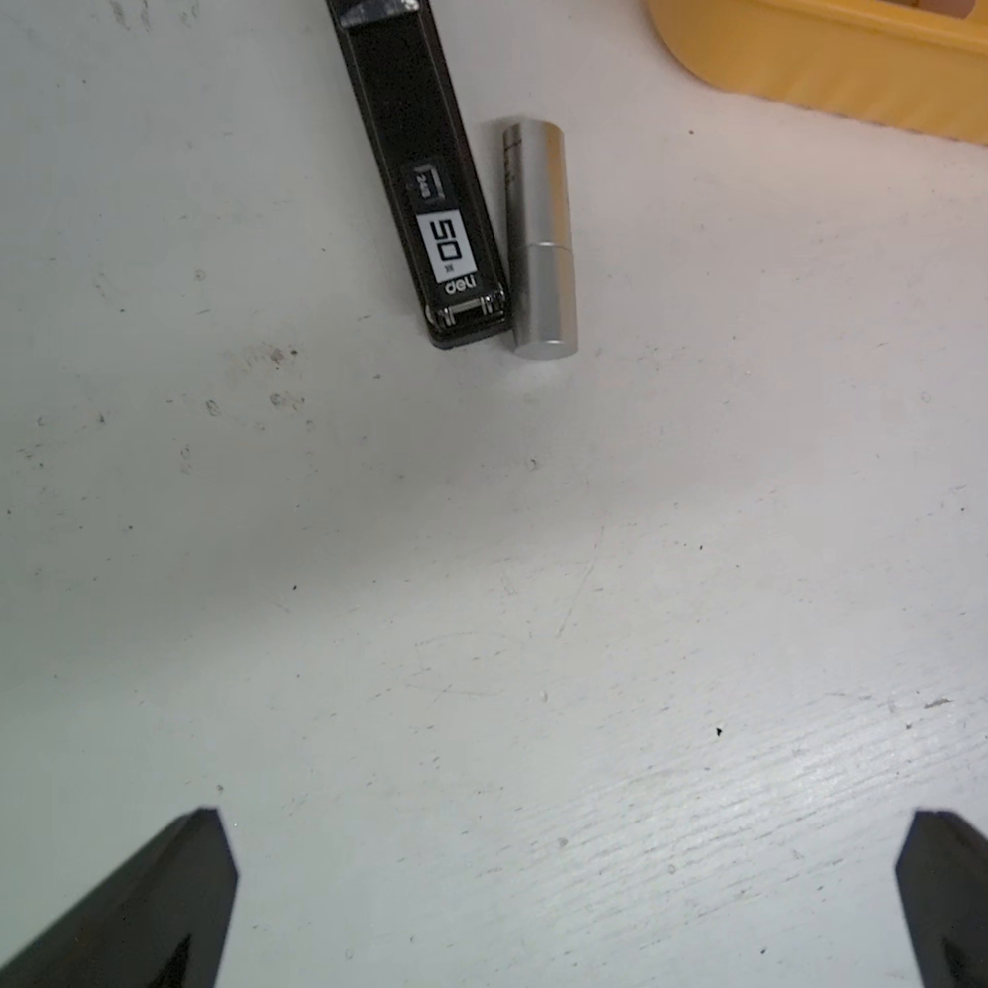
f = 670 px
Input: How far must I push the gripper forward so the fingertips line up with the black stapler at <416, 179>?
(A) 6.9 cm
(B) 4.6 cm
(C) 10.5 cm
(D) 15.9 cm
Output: D
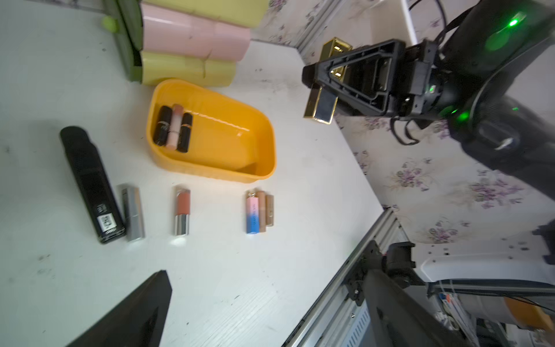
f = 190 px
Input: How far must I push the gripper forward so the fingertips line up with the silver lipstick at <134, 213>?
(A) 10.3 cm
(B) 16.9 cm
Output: B
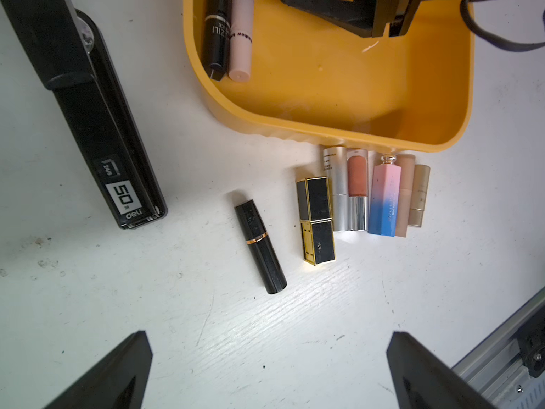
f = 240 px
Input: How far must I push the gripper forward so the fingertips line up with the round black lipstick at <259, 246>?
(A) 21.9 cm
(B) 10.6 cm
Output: B
